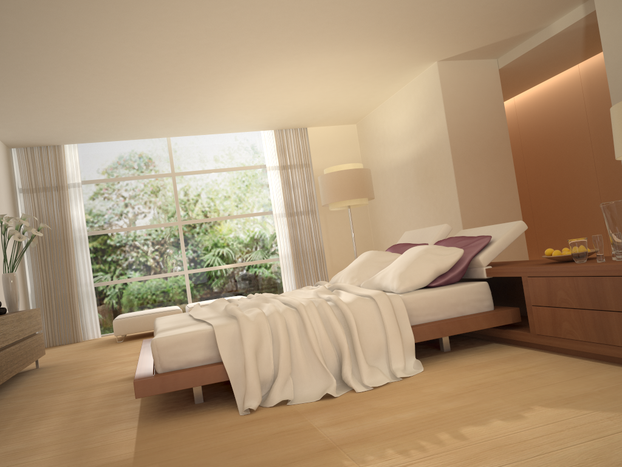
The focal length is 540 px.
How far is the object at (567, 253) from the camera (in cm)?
344.2
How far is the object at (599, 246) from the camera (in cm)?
303.3
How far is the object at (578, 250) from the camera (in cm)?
318.3
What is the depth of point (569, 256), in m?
3.401
